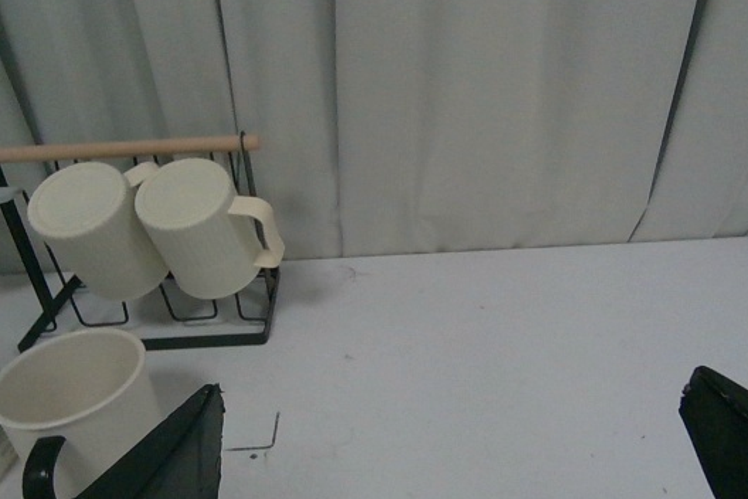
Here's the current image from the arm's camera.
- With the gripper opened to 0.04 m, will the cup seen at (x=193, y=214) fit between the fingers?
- no
